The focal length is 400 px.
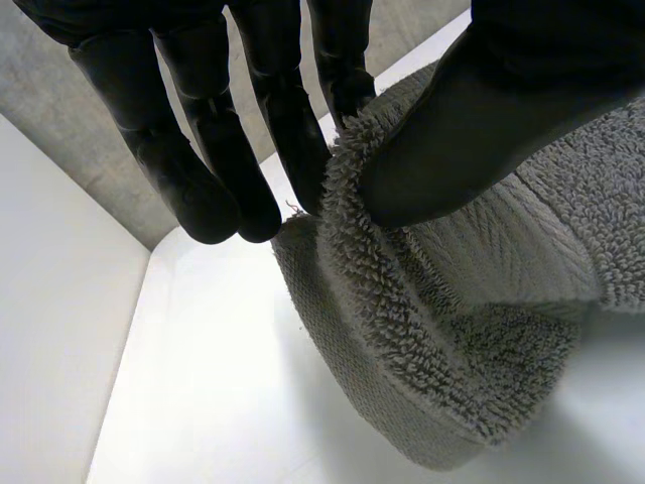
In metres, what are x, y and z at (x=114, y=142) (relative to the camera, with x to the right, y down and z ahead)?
(-0.322, -0.158, 0.606)

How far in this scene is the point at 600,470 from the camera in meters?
0.157

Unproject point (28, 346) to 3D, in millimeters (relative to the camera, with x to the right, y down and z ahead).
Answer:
(-279, 96, 371)

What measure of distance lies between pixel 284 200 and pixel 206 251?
0.130 metres

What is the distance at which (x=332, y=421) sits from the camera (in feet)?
0.811

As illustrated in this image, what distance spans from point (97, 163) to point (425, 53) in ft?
1.768

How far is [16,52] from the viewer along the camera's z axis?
53.0cm

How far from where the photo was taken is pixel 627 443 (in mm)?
158

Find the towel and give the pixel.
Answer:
(454, 334)

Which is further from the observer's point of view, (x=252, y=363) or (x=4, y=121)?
(x=4, y=121)

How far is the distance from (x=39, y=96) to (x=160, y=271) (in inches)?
11.81

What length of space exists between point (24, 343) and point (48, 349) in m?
0.023

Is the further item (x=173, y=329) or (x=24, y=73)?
(x=24, y=73)

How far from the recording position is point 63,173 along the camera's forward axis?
59.6 cm

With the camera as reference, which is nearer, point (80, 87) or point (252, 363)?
point (252, 363)

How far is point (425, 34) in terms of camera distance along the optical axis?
2.144 feet

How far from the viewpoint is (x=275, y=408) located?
27.7 cm

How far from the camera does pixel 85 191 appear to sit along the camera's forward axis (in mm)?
619
